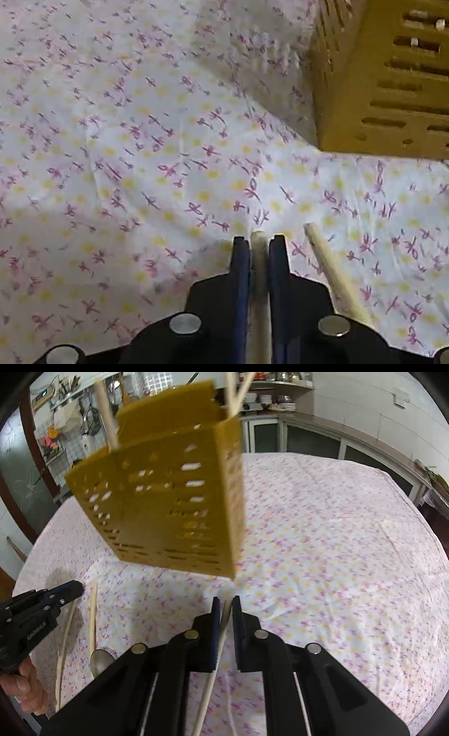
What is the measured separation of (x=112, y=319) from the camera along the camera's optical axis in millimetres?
130

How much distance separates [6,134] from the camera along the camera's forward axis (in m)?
0.169

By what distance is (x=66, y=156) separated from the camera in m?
0.163

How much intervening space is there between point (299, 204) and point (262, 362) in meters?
0.063

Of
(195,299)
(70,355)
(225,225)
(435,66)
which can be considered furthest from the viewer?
(225,225)

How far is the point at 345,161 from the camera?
163 mm

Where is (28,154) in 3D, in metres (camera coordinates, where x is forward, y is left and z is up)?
(0.164, 0.089, 0.011)

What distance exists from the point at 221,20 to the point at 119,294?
15.6 centimetres

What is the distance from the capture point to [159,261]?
0.463 feet

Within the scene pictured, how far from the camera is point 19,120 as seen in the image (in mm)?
173

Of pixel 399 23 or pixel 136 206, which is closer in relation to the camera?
pixel 399 23

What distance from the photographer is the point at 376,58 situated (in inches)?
4.87

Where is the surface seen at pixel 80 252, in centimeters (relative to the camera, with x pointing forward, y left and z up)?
(14.2, 5.5, -2.7)

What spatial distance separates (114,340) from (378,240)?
0.105 m

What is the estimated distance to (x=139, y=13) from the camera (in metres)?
0.214

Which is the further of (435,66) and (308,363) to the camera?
(435,66)

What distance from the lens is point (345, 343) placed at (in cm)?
7.3

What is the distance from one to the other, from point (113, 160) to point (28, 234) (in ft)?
0.158

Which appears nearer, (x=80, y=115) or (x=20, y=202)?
(x=20, y=202)

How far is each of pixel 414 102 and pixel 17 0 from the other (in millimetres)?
261

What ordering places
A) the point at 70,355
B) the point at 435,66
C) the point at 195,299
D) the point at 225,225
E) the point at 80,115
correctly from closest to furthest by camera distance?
1. the point at 70,355
2. the point at 195,299
3. the point at 435,66
4. the point at 225,225
5. the point at 80,115

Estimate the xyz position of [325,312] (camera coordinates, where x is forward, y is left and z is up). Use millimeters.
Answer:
(86, -23, -31)

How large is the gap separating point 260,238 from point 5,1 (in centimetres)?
24.3
